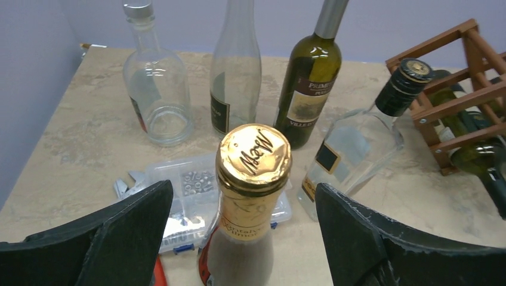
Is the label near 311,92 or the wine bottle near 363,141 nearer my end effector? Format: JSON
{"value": "wine bottle"}
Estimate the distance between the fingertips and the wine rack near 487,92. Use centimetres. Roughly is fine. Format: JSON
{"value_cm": 35}
